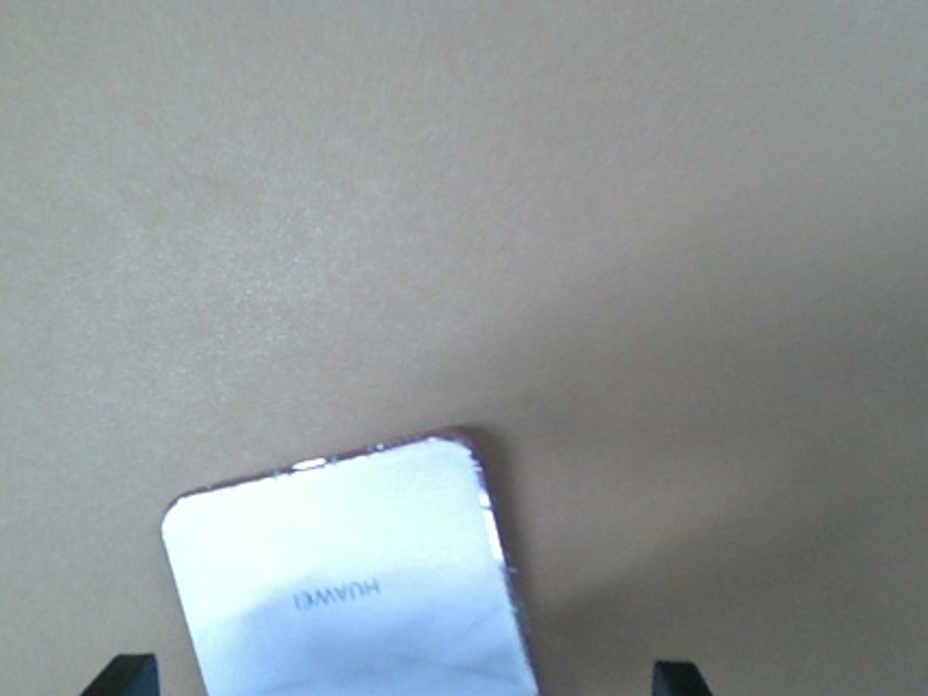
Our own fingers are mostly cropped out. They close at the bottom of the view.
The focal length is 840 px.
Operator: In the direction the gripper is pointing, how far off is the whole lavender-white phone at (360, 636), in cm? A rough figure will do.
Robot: 3 centimetres.
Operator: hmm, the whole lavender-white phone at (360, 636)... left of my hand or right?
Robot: Left.
